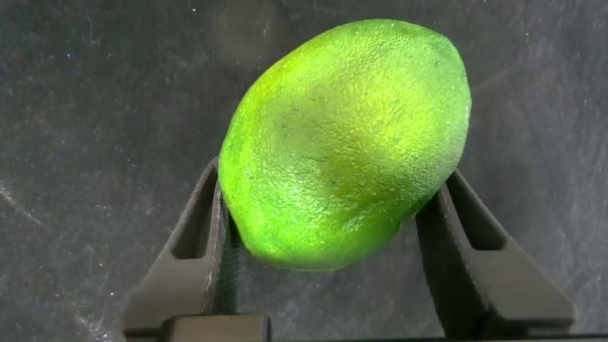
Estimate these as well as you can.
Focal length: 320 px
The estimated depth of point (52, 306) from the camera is 4.6 in.
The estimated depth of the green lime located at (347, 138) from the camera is 2.6 in.
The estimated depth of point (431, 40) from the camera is 2.9 in.
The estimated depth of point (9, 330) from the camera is 4.5 in.
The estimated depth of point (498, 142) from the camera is 7.3 in.
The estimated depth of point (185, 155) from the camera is 5.0 in.
